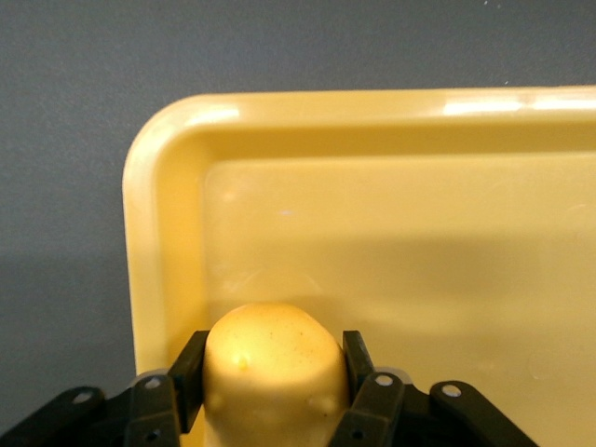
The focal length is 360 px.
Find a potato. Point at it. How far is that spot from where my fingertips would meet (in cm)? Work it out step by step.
Where the fingertips would meet: pixel (278, 364), depth ≈ 16.4 cm
Potato: pixel (274, 358), depth ≈ 12.9 cm
Ahead = object depth - fingertip depth = 12.9 - 16.4 = -3.5 cm
Right of the fingertips ≈ 0.1 cm
Down from the fingertips ≈ -1.5 cm
Distance = √(ahead² + right² + down²) = √((-3.5)² + 0.1² + (-1.5)²) = 3.8 cm
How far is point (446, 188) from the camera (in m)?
0.178
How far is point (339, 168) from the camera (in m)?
0.176
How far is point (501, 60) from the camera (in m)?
0.177
